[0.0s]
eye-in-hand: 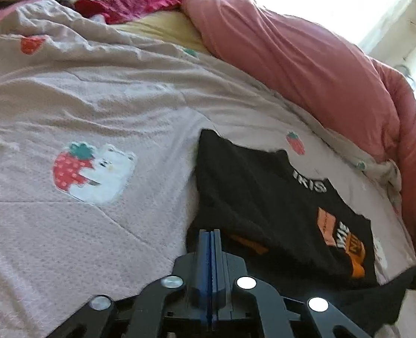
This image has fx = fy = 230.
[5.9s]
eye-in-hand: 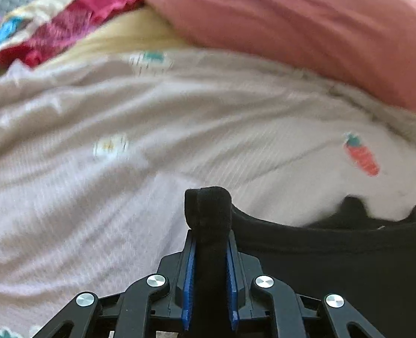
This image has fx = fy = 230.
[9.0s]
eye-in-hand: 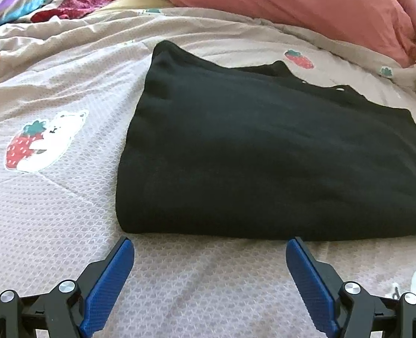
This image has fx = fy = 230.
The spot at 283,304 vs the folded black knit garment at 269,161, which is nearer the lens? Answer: the spot at 283,304
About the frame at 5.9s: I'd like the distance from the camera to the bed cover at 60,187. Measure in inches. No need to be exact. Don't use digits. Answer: six inches
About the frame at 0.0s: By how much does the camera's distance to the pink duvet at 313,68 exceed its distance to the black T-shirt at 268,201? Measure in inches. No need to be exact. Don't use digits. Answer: eight inches
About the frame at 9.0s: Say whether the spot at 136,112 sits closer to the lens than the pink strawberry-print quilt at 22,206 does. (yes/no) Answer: no
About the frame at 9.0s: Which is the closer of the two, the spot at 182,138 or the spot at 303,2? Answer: the spot at 182,138
